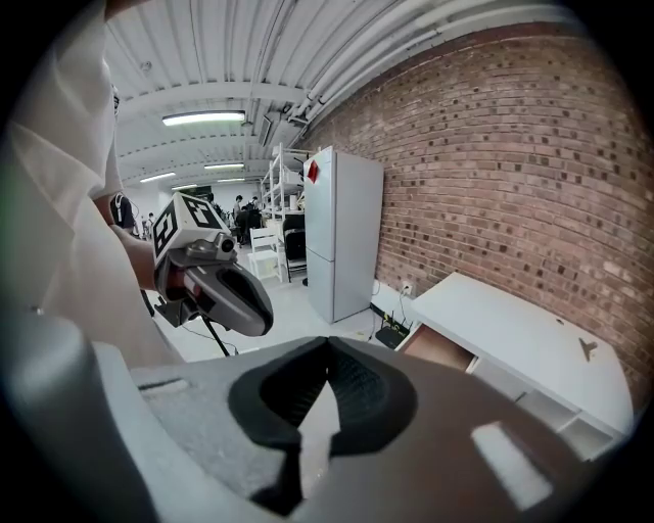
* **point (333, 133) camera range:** 1.8 meters
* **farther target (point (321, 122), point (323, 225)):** Point (321, 122)
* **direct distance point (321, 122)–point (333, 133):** 0.5 meters
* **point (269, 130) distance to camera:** 2.3 meters
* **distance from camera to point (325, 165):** 1.0 meters
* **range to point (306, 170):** 1.3 meters
